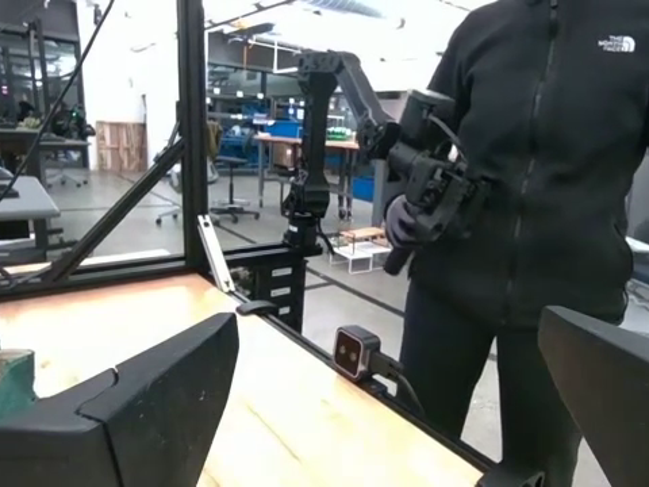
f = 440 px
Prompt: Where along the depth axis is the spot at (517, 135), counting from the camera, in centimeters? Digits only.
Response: 53.3

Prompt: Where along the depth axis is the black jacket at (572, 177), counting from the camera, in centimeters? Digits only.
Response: 51.6

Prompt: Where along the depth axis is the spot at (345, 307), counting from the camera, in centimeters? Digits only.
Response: 287.3

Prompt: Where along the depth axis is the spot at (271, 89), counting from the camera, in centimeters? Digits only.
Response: 482.4

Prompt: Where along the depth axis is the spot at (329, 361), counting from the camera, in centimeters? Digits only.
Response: 51.2

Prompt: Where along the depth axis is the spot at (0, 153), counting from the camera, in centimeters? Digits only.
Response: 330.9

